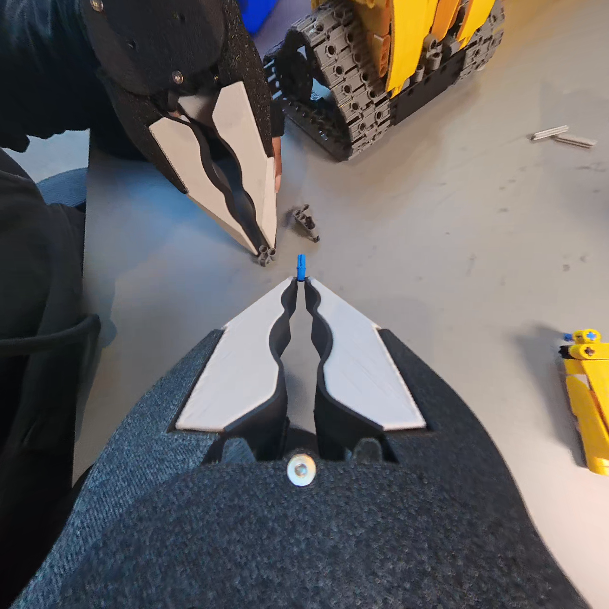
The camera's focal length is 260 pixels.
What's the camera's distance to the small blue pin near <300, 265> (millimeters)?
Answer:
147
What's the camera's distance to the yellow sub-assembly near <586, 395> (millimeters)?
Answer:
130
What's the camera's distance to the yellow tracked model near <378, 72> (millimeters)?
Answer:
181
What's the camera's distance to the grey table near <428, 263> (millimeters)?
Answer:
182
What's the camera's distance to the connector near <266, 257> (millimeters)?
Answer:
203
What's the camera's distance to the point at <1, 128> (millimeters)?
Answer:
270
